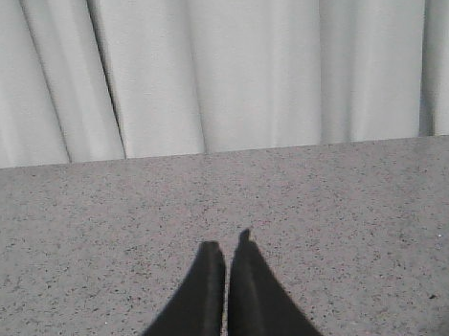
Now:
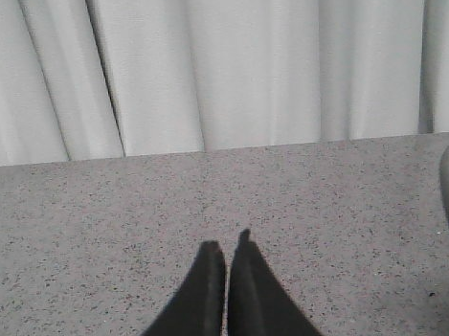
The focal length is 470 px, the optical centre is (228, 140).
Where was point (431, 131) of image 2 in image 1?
[432, 133]
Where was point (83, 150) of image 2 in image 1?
[84, 152]
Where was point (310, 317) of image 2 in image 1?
[311, 319]
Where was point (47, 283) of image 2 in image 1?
[48, 285]
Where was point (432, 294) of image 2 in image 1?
[433, 296]
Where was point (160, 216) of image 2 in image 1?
[161, 218]
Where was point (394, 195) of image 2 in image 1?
[395, 197]
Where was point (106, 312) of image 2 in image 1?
[108, 314]
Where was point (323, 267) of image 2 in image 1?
[324, 269]
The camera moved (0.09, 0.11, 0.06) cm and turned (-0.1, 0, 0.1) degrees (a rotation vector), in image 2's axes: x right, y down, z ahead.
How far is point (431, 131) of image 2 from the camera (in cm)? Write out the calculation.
Same point in image 1: (432, 133)
Lens distortion: small
With the camera's turn undone = (432, 133) rotated by (0.1, 0, -0.1) degrees = (432, 132)
Shift in x = 432 − 431 = 1 px, too small to triangulate
Depth ≈ 64.7 cm
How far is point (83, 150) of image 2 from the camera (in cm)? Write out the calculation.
Same point in image 1: (84, 152)
Lens distortion: small
With the camera's turn undone = (84, 152) rotated by (0.1, 0, -0.1) degrees = (84, 151)
Shift in x = 84 − 83 = 1 px, too small to triangulate
Depth ≈ 61.3 cm
